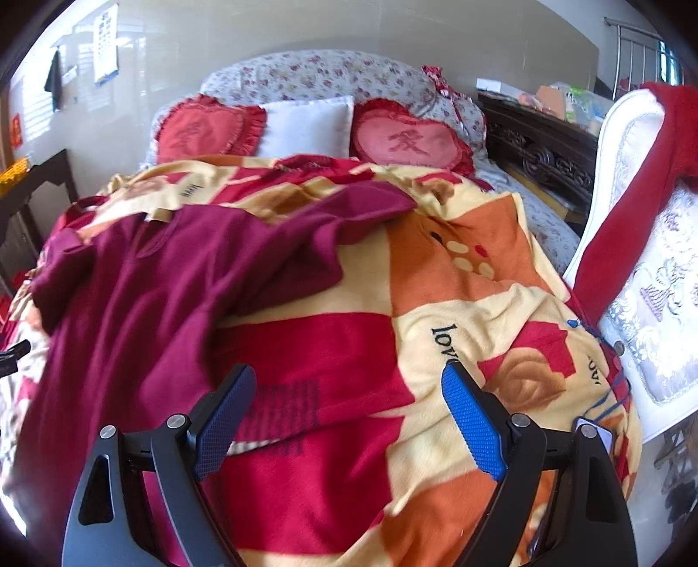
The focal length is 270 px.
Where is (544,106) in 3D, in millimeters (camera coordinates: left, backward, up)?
(-836, -705, 802)

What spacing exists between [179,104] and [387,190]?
930mm

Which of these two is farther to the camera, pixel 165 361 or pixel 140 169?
pixel 140 169

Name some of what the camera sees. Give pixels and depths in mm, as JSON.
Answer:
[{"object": "blanket", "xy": [436, 297], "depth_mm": 278}]

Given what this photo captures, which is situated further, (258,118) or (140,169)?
(140,169)

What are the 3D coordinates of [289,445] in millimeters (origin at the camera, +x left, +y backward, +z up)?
(45, -174, -113)

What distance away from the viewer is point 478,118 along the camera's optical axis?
0.81 meters

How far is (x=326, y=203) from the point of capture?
312 mm

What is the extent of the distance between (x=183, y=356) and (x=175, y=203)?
11.78 inches

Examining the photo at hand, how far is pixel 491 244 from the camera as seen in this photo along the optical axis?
0.42 meters

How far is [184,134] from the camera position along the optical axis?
24.64 inches

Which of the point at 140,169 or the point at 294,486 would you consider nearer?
the point at 294,486

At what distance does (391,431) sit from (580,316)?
13.51 inches

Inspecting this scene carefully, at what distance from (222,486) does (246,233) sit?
0.815 feet

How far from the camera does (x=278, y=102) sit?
69.9 cm

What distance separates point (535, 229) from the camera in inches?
21.30

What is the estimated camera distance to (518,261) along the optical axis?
15.24 inches

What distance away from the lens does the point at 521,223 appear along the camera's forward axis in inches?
15.18
